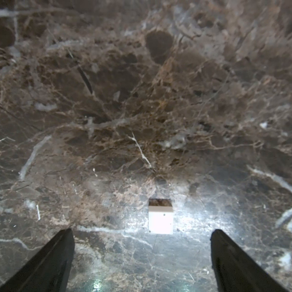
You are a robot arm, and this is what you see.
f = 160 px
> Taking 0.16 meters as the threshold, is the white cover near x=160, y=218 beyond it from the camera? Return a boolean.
False
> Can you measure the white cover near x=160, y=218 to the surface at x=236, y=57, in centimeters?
10.6 centimeters
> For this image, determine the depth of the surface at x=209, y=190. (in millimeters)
116 millimeters
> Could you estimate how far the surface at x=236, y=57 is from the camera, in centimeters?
9.7 centimeters
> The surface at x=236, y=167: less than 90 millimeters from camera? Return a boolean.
False
